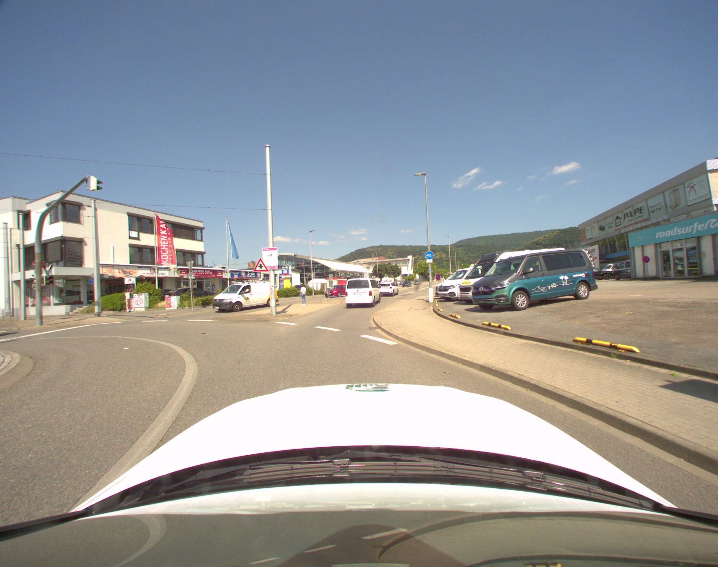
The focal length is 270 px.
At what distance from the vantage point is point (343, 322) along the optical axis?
11.8m

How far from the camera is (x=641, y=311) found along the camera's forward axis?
21.7ft

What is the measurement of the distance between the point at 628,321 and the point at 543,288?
360 cm

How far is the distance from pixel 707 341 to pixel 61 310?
4013 centimetres

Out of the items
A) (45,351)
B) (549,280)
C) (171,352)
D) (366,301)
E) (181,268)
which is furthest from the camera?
(181,268)

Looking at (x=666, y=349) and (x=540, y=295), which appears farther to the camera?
(x=540, y=295)

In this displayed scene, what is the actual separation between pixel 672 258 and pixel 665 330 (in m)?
24.2

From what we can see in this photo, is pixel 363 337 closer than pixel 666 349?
No

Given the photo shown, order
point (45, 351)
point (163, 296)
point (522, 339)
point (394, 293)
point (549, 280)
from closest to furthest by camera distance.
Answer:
point (522, 339), point (45, 351), point (549, 280), point (163, 296), point (394, 293)

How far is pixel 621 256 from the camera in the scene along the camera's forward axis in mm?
42099

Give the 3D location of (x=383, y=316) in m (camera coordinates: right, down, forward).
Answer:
(0.87, 1.53, 12.08)

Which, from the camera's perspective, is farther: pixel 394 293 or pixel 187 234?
pixel 187 234

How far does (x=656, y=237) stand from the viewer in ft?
71.6

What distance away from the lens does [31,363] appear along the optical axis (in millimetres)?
5550

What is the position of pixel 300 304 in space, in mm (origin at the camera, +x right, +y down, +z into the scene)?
(-5157, 1850, 21923)

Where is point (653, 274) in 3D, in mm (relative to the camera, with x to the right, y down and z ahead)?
(24166, -642, 22456)

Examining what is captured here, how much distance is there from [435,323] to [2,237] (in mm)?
44287

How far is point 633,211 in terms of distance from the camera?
37282mm

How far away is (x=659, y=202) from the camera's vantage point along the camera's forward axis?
107ft

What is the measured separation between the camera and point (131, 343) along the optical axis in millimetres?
8202

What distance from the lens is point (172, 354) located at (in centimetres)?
641

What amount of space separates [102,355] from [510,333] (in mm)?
9844

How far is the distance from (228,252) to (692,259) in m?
37.1
